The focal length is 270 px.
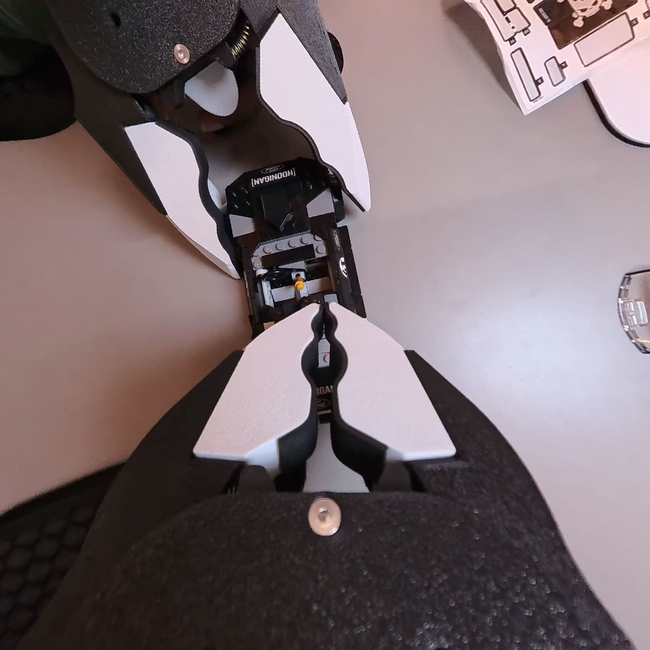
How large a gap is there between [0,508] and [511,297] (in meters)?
0.394

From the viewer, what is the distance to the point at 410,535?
47 millimetres

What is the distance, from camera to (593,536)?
155 millimetres

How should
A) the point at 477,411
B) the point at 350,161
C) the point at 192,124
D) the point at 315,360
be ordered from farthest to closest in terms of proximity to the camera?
the point at 192,124 > the point at 350,161 > the point at 315,360 > the point at 477,411

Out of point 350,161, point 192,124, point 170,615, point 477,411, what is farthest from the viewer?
point 192,124

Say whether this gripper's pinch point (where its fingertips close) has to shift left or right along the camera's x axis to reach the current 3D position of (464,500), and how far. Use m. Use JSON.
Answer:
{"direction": "right", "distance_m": 0.028}

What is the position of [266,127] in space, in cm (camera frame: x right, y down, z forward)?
(-4.3, -14.6, 20.1)

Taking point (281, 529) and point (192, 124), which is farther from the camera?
point (192, 124)

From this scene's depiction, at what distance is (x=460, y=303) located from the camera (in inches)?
6.86

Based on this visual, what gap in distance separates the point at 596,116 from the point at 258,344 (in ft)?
0.819

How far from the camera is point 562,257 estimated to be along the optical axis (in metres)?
0.168

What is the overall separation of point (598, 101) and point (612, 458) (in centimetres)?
21.6

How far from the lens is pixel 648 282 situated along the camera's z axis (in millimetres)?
160

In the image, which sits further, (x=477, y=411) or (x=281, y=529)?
(x=477, y=411)

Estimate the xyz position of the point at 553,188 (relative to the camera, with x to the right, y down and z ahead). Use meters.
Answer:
(0.144, -0.086, 0.172)

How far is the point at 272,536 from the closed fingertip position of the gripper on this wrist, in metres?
0.107

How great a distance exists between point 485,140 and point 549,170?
44 millimetres

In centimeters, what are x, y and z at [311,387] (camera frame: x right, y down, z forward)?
(-0.4, 1.9, 8.2)

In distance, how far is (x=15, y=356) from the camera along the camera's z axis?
0.214m

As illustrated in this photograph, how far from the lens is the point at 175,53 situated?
11.1 centimetres

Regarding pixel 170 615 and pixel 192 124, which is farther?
pixel 192 124

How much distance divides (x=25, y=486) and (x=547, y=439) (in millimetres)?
362

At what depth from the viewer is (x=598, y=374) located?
0.161 meters

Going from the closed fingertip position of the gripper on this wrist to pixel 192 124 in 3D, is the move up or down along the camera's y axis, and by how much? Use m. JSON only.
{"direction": "up", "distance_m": 0.146}

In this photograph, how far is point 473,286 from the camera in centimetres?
17.4

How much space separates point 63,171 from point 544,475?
40.8 centimetres

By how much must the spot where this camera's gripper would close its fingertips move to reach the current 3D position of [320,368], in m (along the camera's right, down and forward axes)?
(-0.002, 0.034, 0.015)
